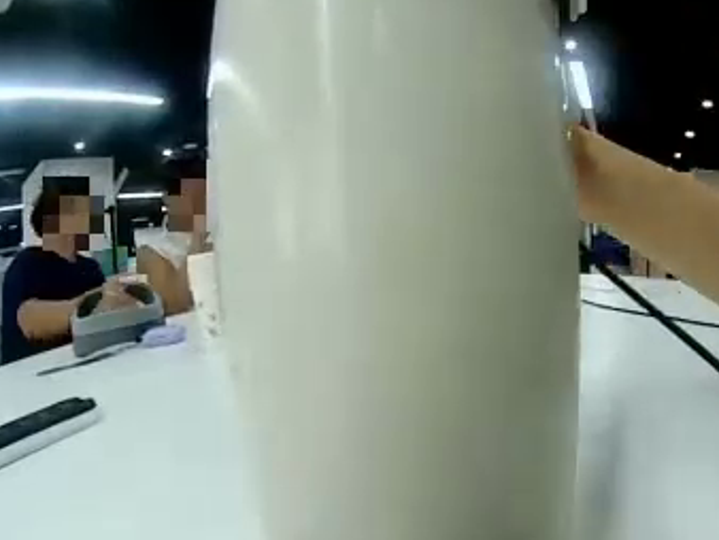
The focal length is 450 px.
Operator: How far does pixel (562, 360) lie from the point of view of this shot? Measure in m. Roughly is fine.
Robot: 0.07 metres.
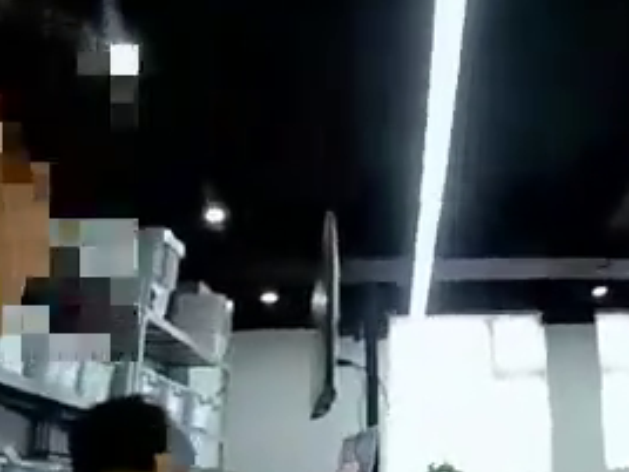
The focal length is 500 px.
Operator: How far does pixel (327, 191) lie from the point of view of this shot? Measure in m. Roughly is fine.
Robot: 3.52 metres.
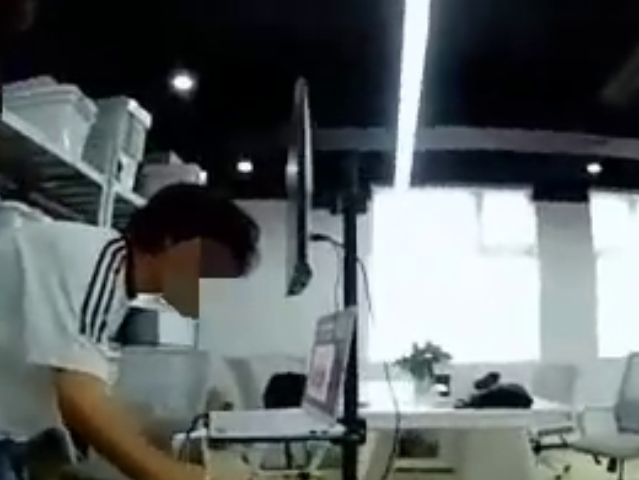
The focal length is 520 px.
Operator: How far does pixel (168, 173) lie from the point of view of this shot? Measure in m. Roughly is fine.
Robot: 3.28 metres.
